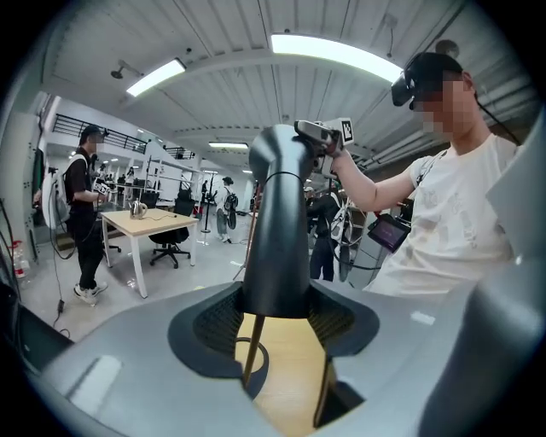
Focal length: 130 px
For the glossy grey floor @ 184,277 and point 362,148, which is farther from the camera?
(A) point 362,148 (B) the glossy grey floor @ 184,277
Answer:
A
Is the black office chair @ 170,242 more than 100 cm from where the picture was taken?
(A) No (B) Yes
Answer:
B
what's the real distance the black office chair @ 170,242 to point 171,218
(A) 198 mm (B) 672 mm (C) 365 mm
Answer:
C
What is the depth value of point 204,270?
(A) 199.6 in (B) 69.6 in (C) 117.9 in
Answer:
B
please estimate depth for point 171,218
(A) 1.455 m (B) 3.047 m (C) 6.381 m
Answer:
A
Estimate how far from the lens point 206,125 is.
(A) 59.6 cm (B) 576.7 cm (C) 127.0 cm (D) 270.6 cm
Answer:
D
